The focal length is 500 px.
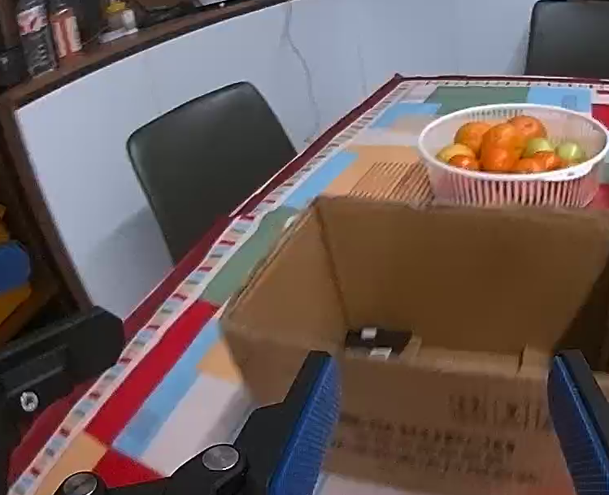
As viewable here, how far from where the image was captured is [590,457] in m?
0.073

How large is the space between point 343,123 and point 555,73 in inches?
37.15

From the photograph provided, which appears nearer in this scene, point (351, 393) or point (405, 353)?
point (351, 393)

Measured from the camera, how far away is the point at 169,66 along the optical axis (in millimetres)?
1226

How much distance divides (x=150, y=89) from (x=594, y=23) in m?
1.412

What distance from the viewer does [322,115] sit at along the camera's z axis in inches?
73.94

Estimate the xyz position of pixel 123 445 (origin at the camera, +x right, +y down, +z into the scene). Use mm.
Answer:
(-175, 176, 417)

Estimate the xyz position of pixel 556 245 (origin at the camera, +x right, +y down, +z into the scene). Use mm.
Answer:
(170, -1, 310)

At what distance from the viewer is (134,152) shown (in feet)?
2.992

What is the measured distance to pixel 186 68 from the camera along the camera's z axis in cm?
128.0

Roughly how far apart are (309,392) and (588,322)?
12.36 inches

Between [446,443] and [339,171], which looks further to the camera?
[339,171]

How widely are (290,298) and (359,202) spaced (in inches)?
3.41

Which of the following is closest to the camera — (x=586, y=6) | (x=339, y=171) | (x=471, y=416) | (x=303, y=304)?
(x=471, y=416)

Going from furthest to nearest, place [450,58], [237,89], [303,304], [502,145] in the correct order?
1. [450,58]
2. [237,89]
3. [502,145]
4. [303,304]

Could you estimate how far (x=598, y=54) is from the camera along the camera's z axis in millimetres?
1362

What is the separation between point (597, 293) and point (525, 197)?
0.234m

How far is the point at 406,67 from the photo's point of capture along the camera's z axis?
2035 mm

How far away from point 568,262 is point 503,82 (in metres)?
0.901

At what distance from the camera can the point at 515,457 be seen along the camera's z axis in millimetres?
241

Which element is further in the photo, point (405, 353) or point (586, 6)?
point (586, 6)

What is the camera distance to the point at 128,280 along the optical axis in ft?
3.974

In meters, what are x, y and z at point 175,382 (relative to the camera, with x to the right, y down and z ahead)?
(-0.132, 0.130, 0.473)
